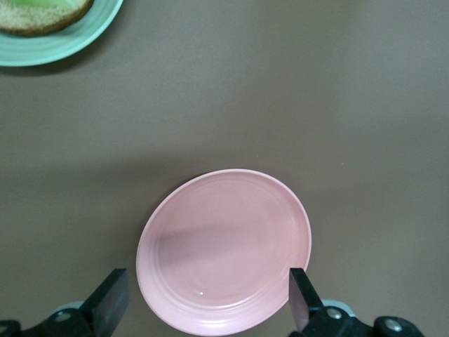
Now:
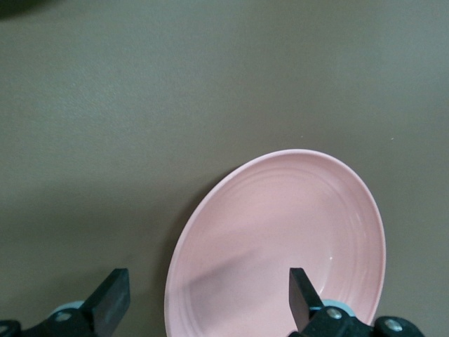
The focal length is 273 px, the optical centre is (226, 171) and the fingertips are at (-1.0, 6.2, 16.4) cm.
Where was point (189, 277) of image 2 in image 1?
[160, 233]
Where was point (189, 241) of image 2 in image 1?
[165, 209]
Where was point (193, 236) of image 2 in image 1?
[169, 207]
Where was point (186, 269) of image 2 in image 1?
[159, 228]
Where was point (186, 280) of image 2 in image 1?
[158, 235]
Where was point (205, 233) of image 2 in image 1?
[178, 207]
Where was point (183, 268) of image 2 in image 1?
[156, 227]
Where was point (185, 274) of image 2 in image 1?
[157, 231]
